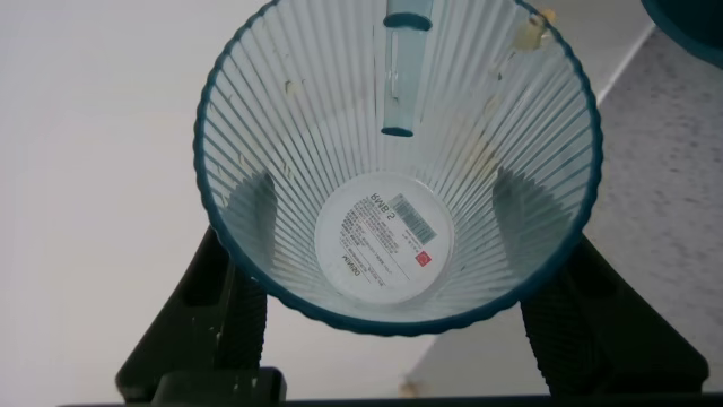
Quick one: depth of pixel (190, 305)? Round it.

3 inches

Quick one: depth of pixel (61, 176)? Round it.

13 inches

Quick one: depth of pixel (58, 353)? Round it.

15 inches

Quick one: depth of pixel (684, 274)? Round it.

10 inches

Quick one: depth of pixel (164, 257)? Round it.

14 inches

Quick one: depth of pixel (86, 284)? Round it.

14 inches

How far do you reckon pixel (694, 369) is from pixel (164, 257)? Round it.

15 inches

